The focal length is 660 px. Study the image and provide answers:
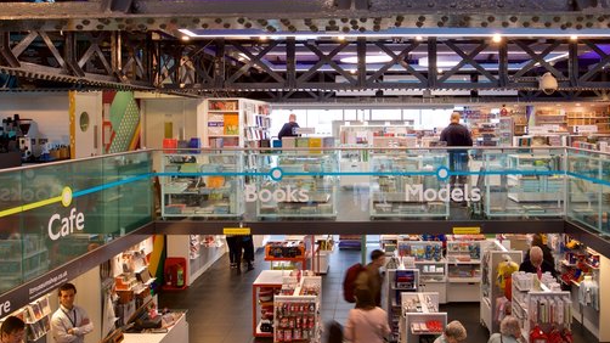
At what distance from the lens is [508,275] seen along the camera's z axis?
10.2m

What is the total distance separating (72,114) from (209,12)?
9.42m

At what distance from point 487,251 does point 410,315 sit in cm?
389

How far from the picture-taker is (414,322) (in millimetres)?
8161

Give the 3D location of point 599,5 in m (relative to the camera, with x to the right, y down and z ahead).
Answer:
(1.62, -0.91, 3.53)

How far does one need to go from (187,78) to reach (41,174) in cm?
597

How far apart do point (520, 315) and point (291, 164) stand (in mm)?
4083

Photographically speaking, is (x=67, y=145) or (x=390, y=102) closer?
(x=67, y=145)

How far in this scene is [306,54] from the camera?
17031 mm

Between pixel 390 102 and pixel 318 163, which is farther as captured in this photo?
pixel 390 102

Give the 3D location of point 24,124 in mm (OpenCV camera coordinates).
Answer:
(-5039, -836, 12509)

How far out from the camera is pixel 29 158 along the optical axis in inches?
435

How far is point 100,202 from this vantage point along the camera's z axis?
858 centimetres

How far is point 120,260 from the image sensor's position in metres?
11.4

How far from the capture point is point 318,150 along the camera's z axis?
33.6 feet

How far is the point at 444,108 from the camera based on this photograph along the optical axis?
23493 millimetres

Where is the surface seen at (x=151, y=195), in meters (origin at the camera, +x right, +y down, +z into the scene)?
(-2.34, 0.37, 10.43)

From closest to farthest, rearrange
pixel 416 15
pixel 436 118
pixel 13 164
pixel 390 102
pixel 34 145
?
pixel 416 15 < pixel 13 164 < pixel 34 145 < pixel 390 102 < pixel 436 118

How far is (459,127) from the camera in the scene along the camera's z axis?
1079 centimetres

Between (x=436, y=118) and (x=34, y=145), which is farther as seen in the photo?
(x=436, y=118)

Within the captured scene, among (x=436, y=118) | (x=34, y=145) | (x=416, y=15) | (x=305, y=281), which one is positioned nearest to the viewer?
(x=416, y=15)

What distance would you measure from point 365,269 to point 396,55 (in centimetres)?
562

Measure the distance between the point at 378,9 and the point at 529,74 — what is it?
1288 cm
